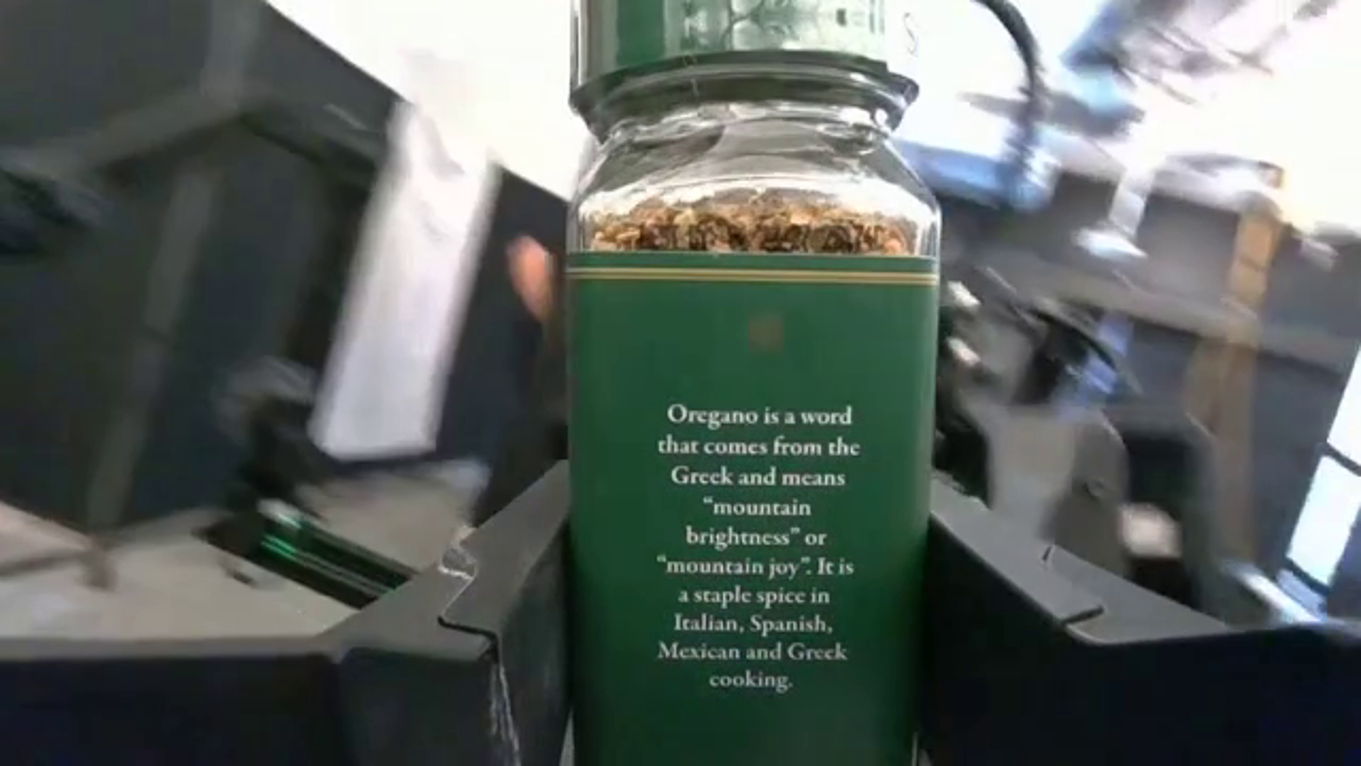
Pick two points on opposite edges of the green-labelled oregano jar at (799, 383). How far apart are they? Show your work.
Real size ≈ 4.3 cm
Opposite edges: (568, 383), (934, 383)
Size in the image = 934 - 568 = 366 px
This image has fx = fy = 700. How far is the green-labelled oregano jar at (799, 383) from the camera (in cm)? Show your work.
Distance from the camera = focal length · real size / size in the image = 700 · 4.3 / 366 = 8.2 cm
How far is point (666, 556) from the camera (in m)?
0.079
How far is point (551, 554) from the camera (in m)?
0.076
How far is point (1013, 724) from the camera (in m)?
0.067
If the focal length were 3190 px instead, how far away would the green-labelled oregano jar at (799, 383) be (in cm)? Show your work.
Distance from the camera = focal length · real size / size in the image = 3190 · 4.3 / 366 = 37.5 cm
